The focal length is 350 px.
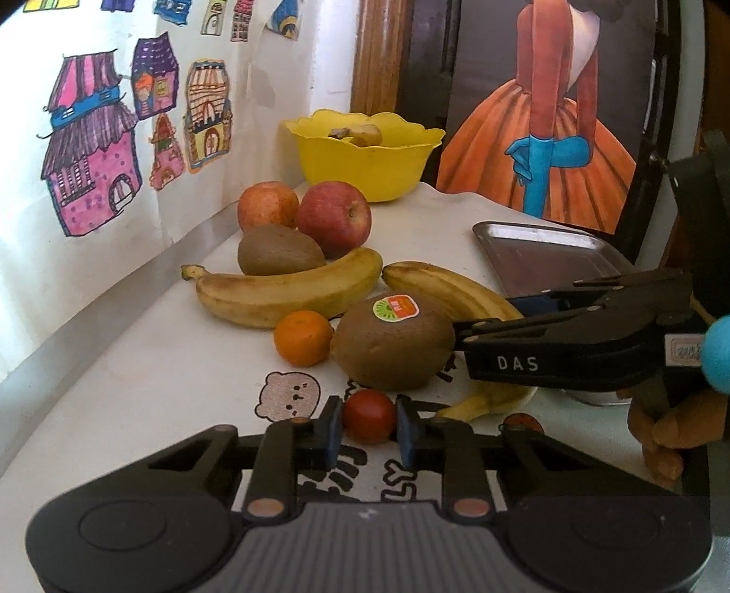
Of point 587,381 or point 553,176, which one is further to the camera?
point 553,176

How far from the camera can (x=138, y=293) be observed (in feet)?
0.725

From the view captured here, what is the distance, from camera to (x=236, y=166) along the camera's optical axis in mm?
345

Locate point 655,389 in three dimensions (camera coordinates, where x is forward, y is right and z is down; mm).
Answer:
(112, 129, 38)

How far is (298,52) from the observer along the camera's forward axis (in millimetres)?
427

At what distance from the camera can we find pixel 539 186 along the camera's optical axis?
820 mm

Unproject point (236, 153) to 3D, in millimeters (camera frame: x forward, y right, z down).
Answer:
(337, -137, -155)

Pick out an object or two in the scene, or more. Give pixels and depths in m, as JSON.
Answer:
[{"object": "kiwi", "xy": [393, 341], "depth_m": 0.164}, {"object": "mandarin", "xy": [303, 337], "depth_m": 0.193}, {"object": "tomato", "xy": [369, 415], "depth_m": 0.145}]

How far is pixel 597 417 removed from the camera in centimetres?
17.8

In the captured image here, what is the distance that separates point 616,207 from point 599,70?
418 mm

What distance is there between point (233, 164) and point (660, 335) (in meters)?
0.379

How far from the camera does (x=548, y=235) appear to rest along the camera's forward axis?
41.8 cm

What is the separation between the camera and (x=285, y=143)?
1.528 ft

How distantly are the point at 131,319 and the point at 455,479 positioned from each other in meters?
0.243

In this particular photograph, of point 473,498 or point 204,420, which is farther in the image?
point 204,420

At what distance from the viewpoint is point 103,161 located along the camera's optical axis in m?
0.163

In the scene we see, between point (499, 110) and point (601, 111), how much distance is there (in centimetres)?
31.7

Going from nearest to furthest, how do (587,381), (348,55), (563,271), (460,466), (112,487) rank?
(112,487) → (460,466) → (587,381) → (563,271) → (348,55)
